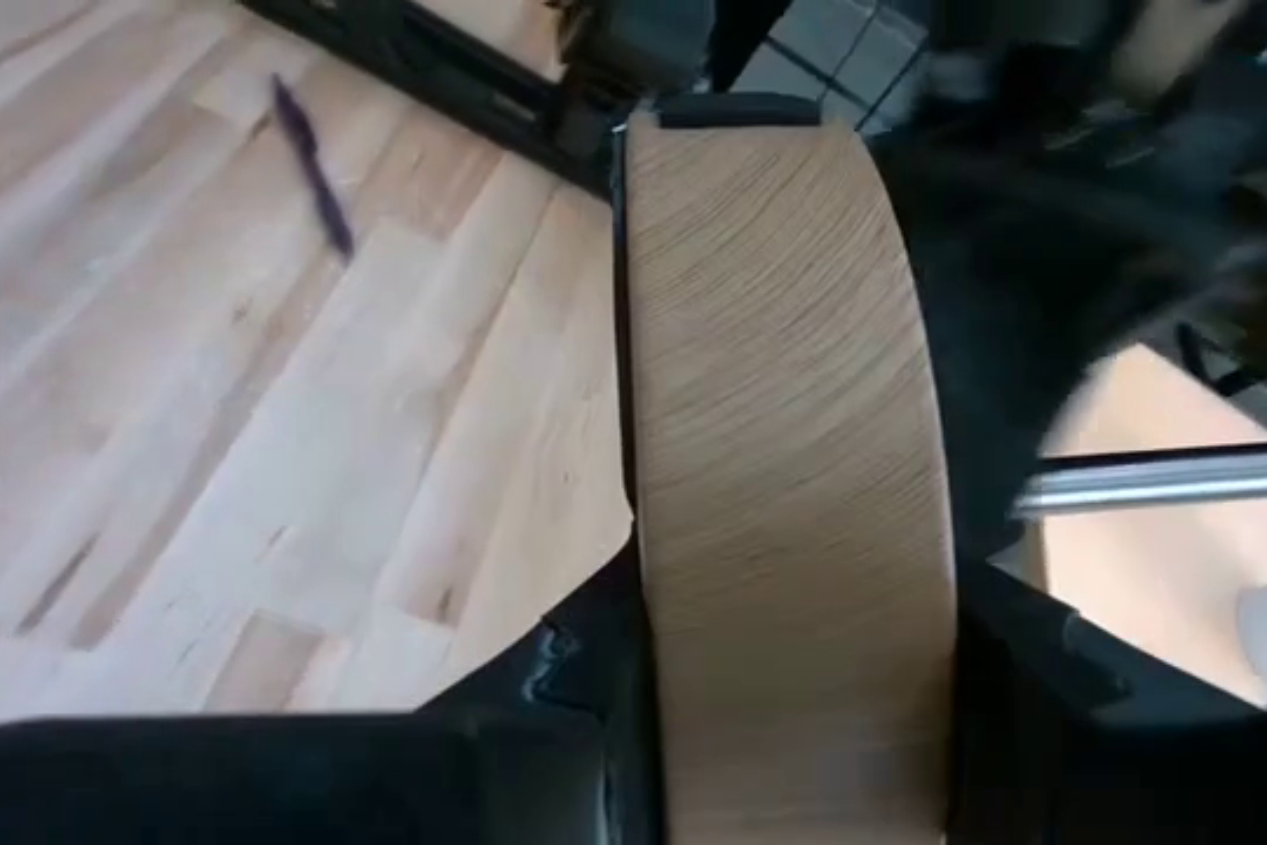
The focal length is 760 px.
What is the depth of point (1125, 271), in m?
0.125
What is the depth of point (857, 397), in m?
0.080
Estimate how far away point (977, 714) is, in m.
0.075
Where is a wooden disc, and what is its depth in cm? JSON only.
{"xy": [787, 447], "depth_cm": 7.8}
